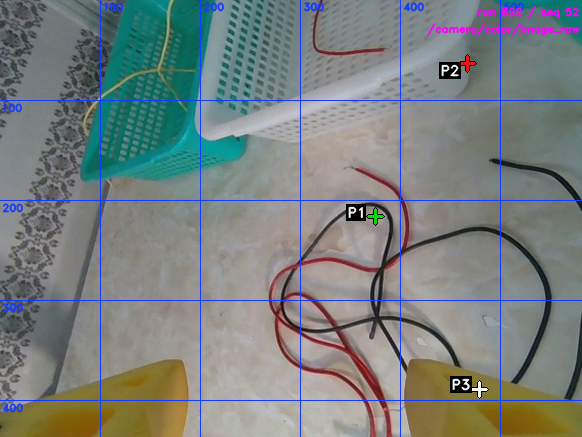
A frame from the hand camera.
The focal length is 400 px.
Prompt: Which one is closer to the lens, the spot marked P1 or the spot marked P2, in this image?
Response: The spot marked P1 and the spot marked P2 differ in depth, and the closer of them is the spot marked P2.

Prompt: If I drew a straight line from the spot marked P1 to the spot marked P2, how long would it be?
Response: The segment joining the spot marked P1 and the spot marked P2 has a length of 14.0 cm.

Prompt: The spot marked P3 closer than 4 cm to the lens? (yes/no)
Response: no

